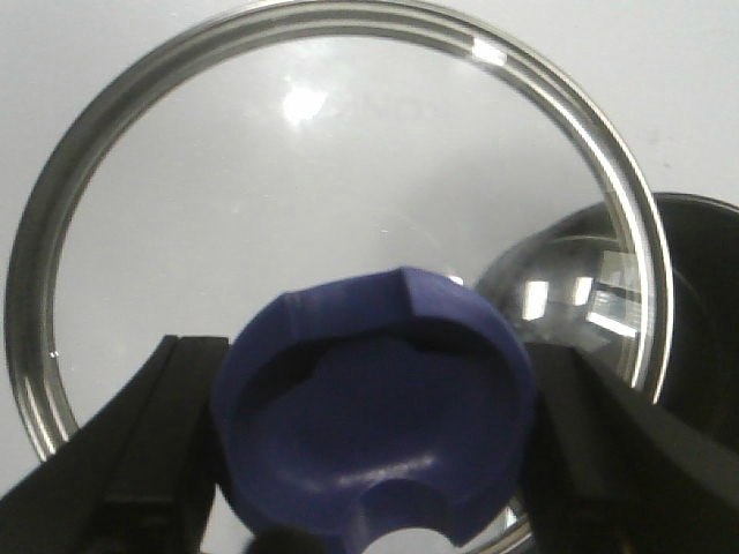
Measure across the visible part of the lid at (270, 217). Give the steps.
Actual size ≈ 17.4 cm
Endpoints: (16, 243), (642, 181)
Apparent size = √((642 - 16)² + (243 - 181)²) = 629 px
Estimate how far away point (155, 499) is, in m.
0.071
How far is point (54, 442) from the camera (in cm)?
14.3
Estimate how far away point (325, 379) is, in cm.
8.9
